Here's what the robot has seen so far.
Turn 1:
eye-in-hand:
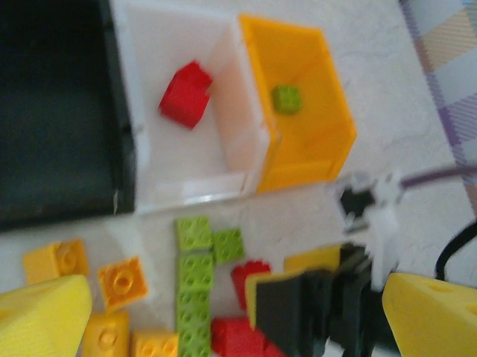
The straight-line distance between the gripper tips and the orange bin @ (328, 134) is thirty centimetres.
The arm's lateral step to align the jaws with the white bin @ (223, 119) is one centimetre left.
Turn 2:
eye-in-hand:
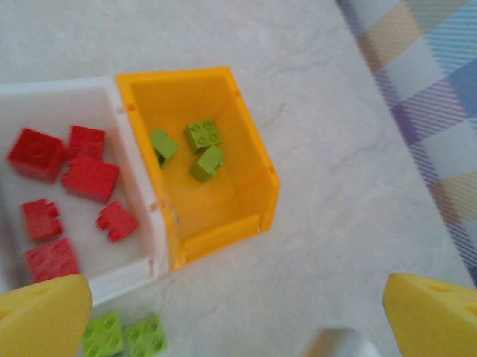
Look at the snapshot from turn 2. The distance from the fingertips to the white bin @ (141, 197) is sixteen centimetres.
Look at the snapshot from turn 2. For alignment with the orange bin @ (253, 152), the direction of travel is right.
